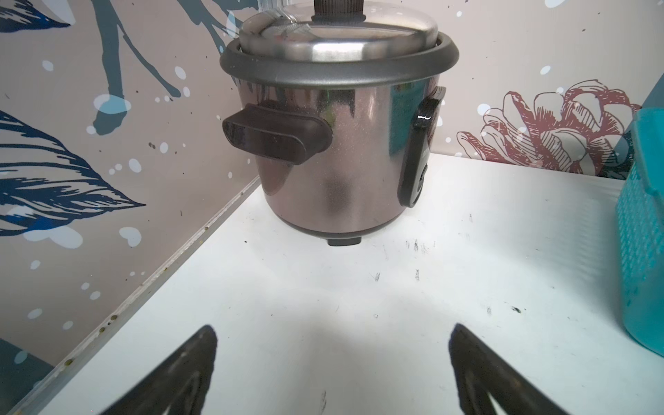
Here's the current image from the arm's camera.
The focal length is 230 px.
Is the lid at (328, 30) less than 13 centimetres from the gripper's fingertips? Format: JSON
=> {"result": false}
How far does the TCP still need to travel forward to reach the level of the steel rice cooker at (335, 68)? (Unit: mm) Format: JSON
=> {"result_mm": 97}
